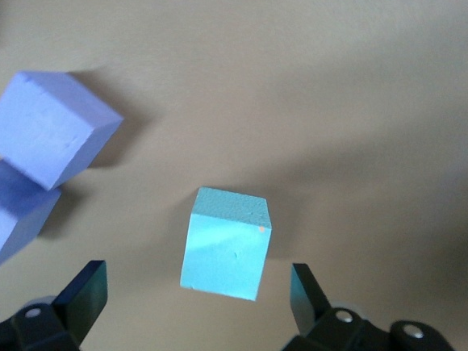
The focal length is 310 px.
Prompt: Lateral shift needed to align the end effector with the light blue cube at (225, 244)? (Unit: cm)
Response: 1.5 cm right

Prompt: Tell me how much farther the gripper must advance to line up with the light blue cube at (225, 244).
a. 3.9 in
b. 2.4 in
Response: b. 2.4 in

